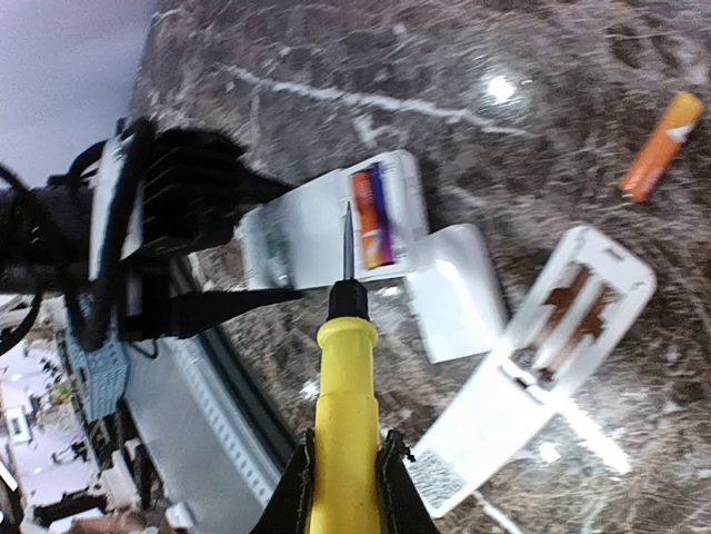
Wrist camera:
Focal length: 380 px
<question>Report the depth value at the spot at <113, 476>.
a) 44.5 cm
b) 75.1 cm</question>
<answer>b</answer>
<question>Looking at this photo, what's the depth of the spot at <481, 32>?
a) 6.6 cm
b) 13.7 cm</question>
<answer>b</answer>
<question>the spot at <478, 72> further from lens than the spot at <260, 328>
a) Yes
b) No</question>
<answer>b</answer>
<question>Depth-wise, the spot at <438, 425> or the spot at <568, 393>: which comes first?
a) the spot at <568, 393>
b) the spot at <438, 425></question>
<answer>a</answer>
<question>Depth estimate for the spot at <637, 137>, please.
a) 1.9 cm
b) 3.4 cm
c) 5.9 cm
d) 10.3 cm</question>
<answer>d</answer>
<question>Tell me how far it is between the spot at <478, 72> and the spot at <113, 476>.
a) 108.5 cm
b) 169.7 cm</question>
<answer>a</answer>
